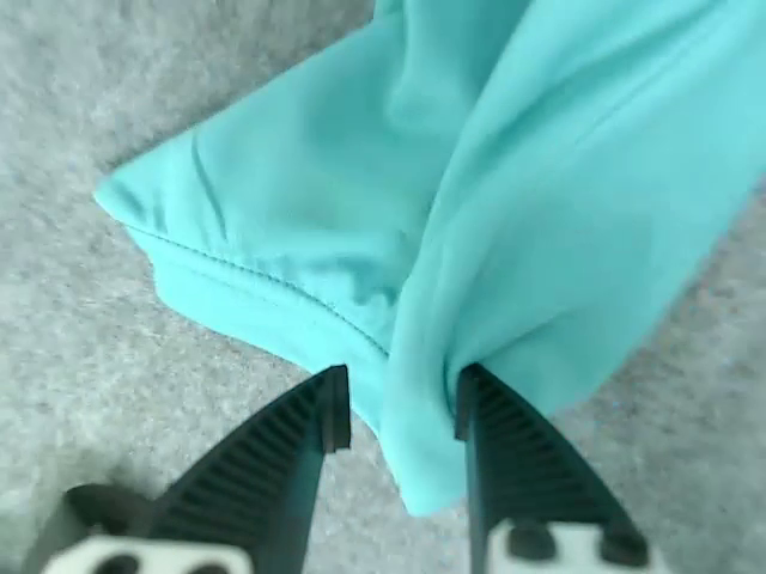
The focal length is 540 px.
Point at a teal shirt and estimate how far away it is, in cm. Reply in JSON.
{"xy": [491, 182], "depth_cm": 14.6}
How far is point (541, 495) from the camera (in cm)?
8.7
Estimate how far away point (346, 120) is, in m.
0.16
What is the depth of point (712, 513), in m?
0.19
